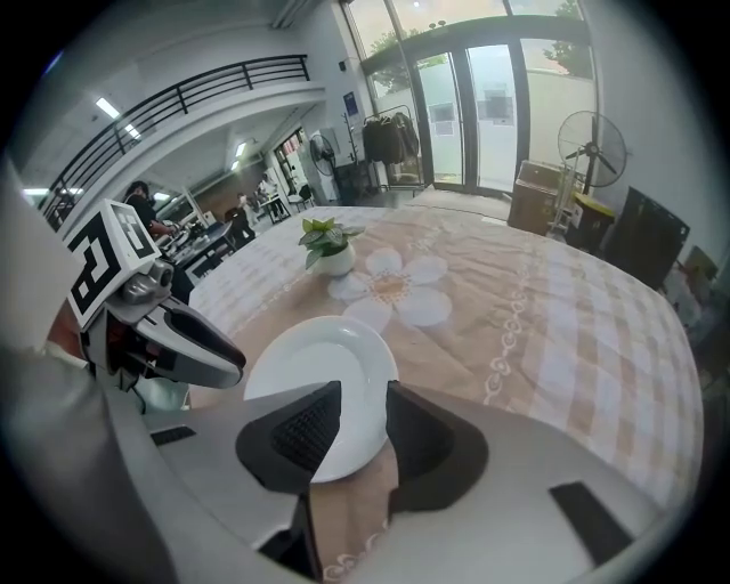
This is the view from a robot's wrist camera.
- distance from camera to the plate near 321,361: 16.5 centimeters
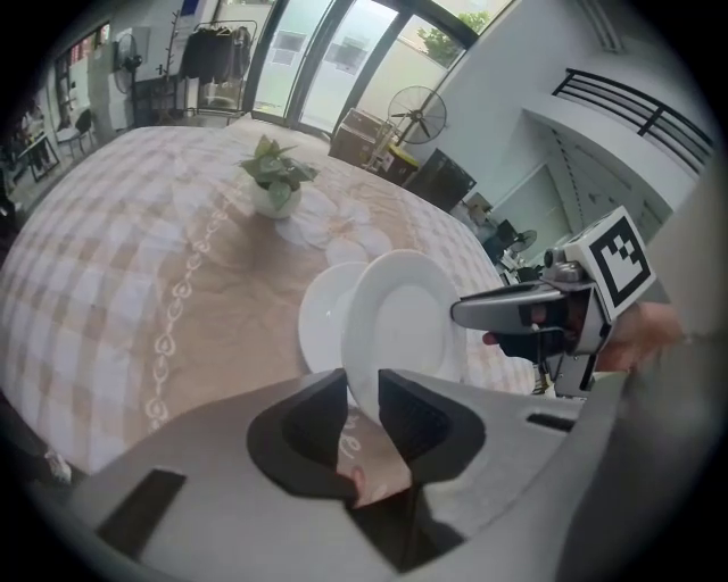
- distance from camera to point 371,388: 11.6 centimeters
